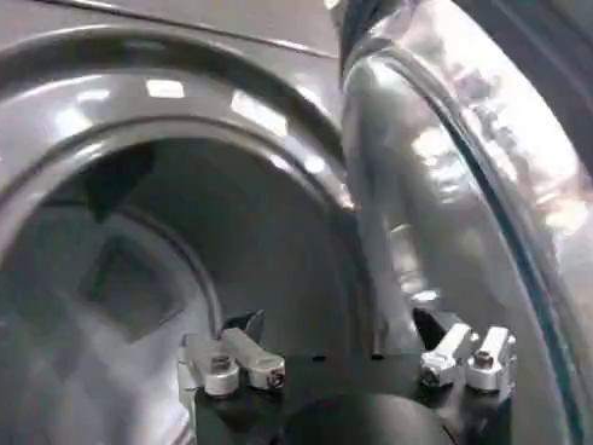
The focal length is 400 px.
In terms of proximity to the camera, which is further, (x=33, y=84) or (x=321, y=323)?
(x=321, y=323)

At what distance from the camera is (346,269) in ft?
1.68

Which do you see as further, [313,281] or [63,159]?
[313,281]

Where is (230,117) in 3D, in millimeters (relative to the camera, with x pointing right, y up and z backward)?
(-68, 107, -417)

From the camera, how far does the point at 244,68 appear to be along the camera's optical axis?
0.42m

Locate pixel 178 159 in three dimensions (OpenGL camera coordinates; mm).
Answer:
(-114, 61, -397)

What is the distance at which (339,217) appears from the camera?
0.49m

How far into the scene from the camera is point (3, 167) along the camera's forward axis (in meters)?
0.27

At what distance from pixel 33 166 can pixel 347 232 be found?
1.077 feet

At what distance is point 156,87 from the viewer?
378mm

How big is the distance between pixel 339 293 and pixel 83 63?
0.36 metres

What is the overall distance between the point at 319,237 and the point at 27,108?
315mm

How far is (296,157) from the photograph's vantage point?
0.47 m

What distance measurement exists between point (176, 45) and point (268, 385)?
0.34 m

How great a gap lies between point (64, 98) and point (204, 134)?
122 mm

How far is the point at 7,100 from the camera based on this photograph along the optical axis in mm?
292

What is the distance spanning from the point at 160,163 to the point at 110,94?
7.1 cm

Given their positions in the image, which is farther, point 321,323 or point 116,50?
point 321,323

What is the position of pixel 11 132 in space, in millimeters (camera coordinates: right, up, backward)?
(-192, 61, -283)

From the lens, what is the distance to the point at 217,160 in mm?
422

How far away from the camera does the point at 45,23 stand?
0.33m
